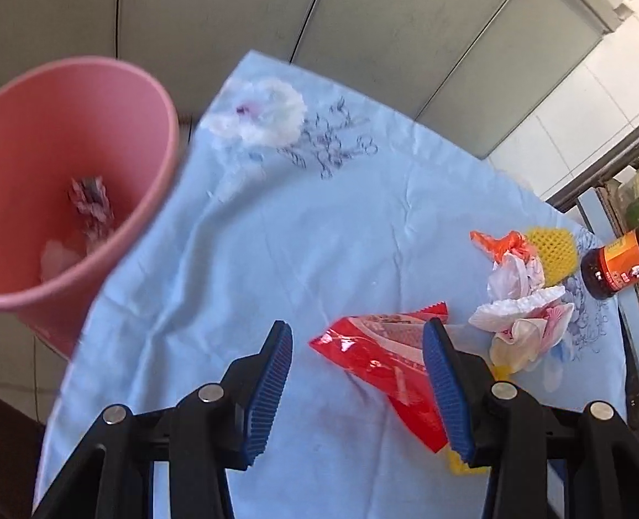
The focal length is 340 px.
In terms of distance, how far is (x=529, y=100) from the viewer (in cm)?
81.8

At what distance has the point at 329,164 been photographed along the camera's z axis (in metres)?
0.256

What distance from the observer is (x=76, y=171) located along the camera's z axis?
296 mm

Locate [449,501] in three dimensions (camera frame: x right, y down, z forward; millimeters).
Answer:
(80, 163, 174)

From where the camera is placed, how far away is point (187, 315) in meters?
0.176

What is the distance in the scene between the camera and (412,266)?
0.243 metres

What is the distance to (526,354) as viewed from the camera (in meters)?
0.207

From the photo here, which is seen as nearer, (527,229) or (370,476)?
(370,476)

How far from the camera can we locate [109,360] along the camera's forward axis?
0.146m

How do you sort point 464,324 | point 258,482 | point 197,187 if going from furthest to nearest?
point 464,324
point 197,187
point 258,482

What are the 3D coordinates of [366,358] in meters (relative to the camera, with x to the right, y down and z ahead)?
(0.025, 0.055, 0.181)

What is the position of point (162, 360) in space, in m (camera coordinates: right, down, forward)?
(-0.084, 0.053, 0.161)

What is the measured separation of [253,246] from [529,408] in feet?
0.579

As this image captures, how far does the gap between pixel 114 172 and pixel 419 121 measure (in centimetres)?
83.5

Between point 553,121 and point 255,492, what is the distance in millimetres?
1129

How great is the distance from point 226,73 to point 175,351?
69.2cm

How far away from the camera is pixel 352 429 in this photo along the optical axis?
181 millimetres

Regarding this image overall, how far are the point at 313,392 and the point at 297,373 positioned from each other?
1.4 centimetres

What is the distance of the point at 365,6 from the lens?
549mm

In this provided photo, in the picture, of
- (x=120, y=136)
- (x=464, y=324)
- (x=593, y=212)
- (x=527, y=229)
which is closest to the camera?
(x=464, y=324)

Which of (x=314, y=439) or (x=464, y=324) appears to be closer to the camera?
(x=314, y=439)

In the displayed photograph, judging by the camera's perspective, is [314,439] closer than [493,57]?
Yes

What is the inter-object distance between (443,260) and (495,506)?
0.750 feet
